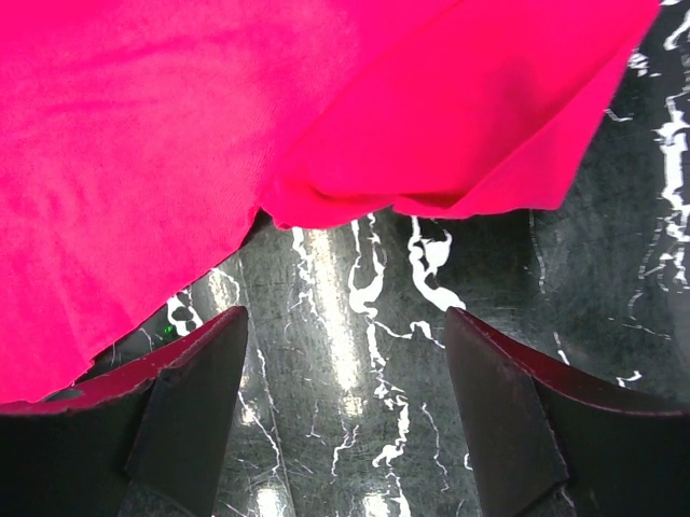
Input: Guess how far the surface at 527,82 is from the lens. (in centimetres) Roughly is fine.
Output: 19
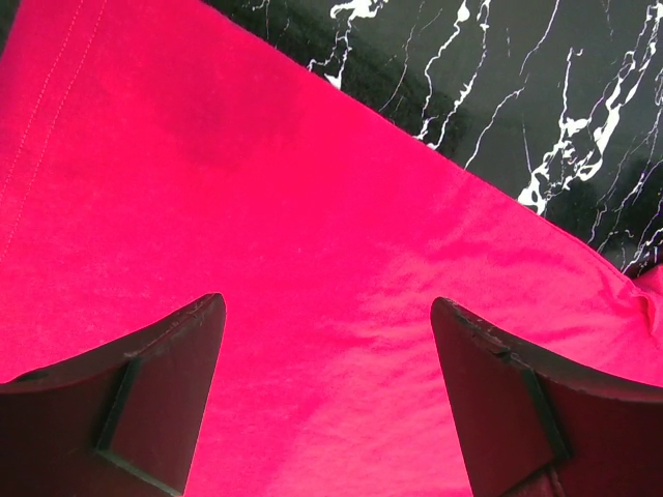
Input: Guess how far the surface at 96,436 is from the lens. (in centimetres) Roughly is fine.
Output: 7
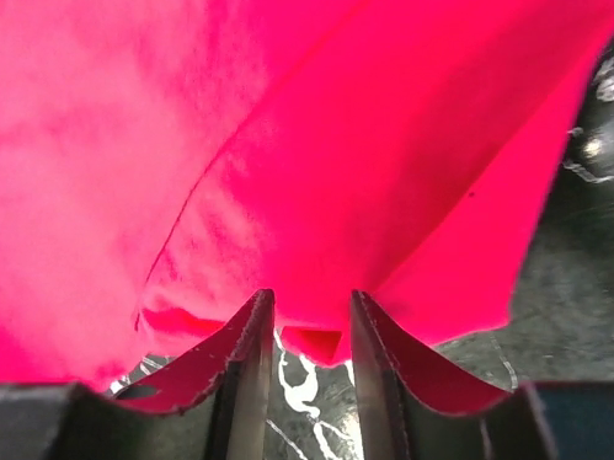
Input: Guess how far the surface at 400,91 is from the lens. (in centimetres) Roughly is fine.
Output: 13
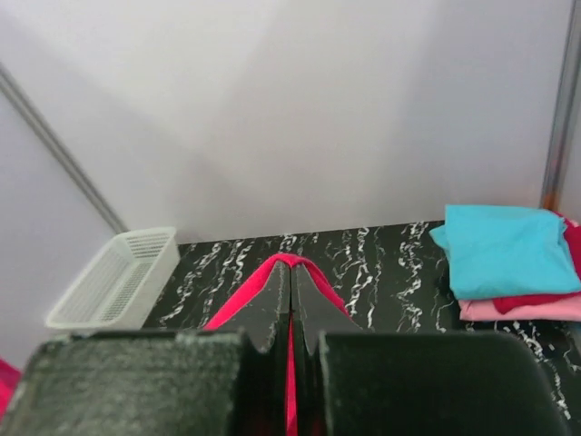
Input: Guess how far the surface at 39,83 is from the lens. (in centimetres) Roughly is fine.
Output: 85
